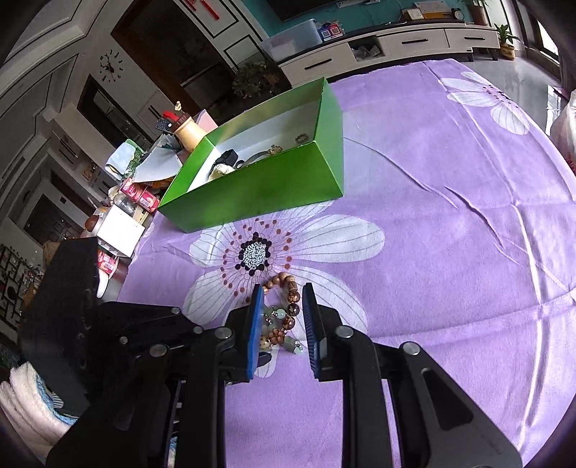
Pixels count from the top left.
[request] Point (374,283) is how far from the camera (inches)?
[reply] 6 inches.
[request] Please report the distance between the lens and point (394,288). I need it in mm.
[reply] 148 millimetres.
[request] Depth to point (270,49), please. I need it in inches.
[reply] 52 inches.
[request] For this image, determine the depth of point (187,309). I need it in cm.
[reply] 26 centimetres.
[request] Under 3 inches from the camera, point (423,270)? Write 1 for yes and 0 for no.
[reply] 0
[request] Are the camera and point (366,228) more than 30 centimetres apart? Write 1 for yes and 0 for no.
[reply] 0
